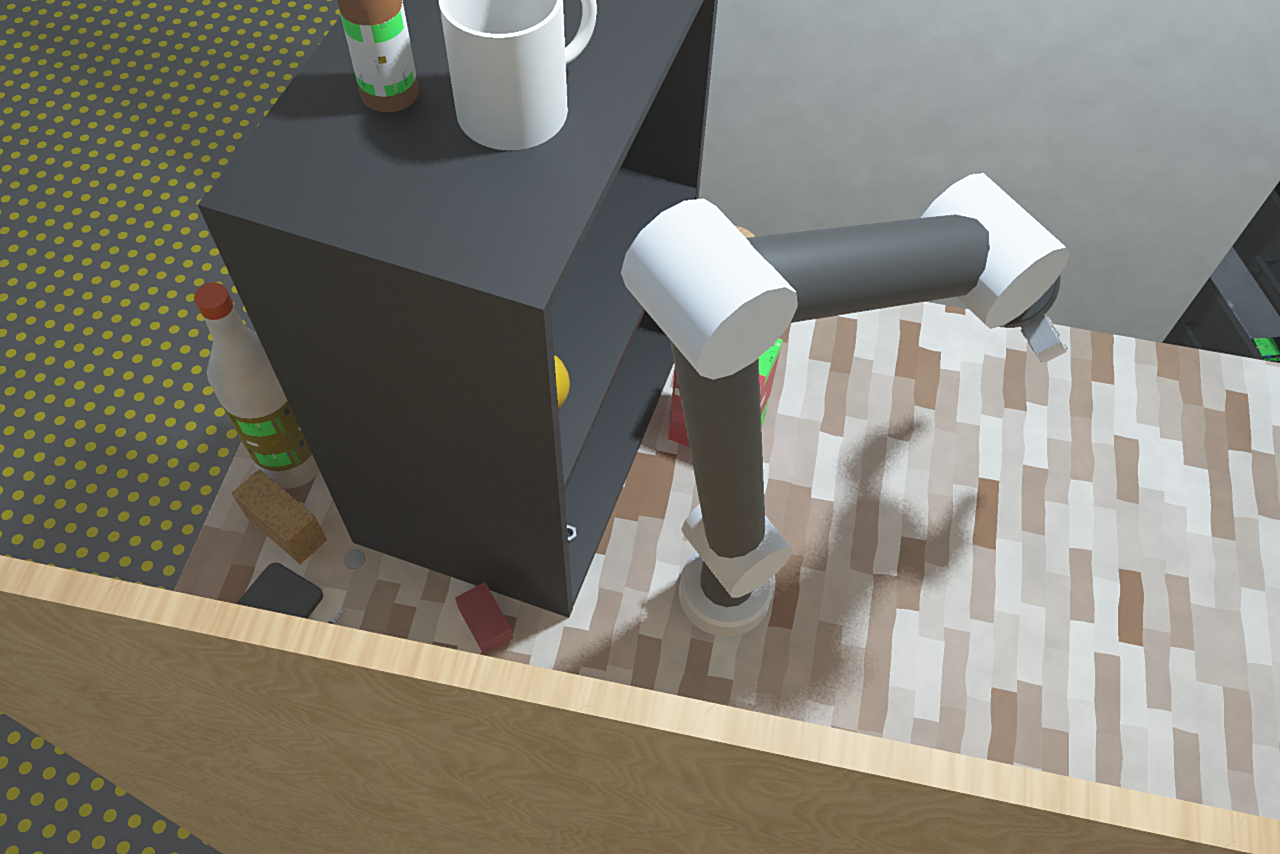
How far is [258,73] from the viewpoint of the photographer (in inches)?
114.03

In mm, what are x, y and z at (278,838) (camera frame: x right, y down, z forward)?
(-405, 461, 1255)

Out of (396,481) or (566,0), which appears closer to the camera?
(566,0)

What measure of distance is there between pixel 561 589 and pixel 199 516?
137.8 centimetres

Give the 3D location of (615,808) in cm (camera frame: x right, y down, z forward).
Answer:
(-1.7, 26.7, 78.4)

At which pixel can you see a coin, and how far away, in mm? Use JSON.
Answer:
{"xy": [354, 559], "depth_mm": 1208}

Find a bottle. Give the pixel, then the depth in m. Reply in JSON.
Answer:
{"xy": [253, 393], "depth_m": 1.092}

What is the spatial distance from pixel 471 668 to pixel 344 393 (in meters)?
0.377

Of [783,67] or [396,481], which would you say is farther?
[783,67]

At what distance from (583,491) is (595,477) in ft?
0.072

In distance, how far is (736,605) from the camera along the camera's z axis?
1.154m

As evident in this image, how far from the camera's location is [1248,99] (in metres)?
1.405

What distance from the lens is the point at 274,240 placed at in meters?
0.764

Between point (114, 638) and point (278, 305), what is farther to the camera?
point (278, 305)

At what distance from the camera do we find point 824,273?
687 millimetres

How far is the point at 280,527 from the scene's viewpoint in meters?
1.163

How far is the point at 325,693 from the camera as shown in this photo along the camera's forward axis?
0.679 metres

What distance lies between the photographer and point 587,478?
125.5cm

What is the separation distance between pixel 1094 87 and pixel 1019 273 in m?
0.839
